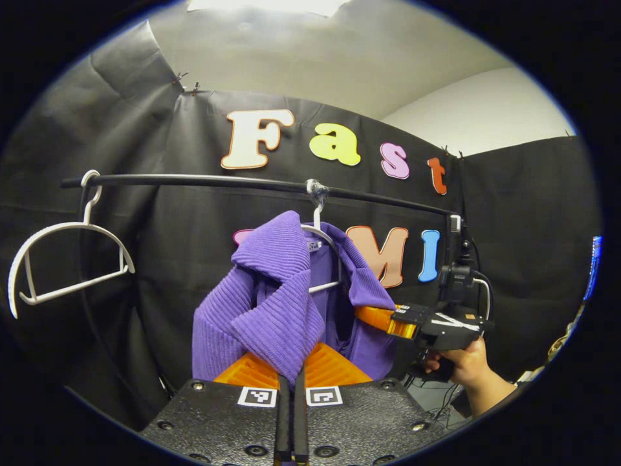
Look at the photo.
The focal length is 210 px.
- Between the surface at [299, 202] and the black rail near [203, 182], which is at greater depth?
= surface at [299, 202]
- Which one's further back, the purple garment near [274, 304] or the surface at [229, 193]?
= surface at [229, 193]
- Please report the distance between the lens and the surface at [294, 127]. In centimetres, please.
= 72.2
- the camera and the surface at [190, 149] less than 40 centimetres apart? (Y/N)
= N
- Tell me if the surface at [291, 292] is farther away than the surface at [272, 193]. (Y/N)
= N
